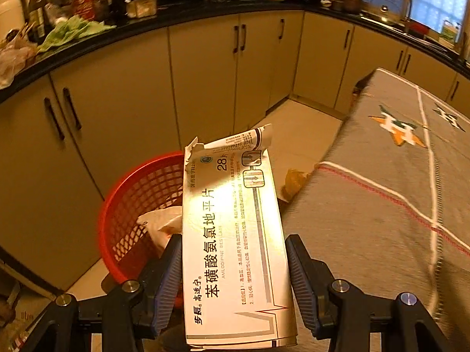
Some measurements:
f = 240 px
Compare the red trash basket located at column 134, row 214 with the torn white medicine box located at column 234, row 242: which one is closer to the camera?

The torn white medicine box.

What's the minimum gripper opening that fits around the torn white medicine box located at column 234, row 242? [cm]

4.9 centimetres.

